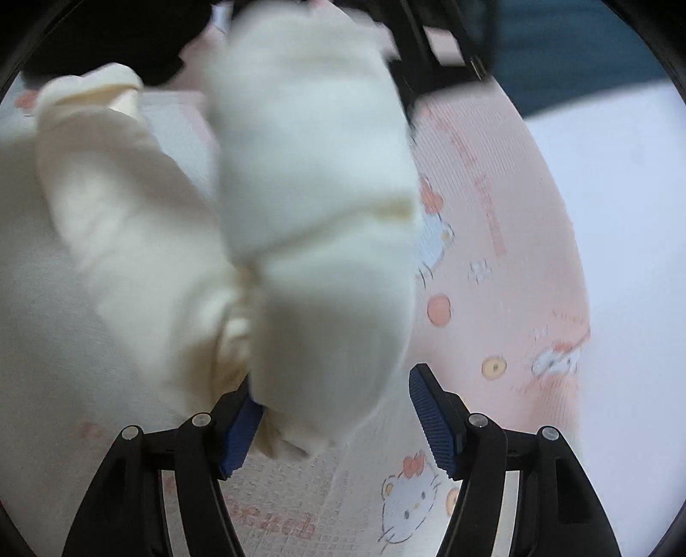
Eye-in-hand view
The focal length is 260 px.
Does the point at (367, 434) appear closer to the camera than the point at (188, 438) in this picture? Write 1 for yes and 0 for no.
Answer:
0
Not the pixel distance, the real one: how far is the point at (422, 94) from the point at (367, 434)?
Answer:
31.8 cm
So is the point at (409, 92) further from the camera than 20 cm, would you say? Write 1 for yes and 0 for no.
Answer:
0
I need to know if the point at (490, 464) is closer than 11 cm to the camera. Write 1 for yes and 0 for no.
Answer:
1
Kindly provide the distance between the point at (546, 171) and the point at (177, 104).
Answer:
60.9 cm
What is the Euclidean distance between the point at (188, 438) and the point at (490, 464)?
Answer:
8.6 cm
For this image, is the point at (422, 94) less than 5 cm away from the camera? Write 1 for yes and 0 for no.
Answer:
0
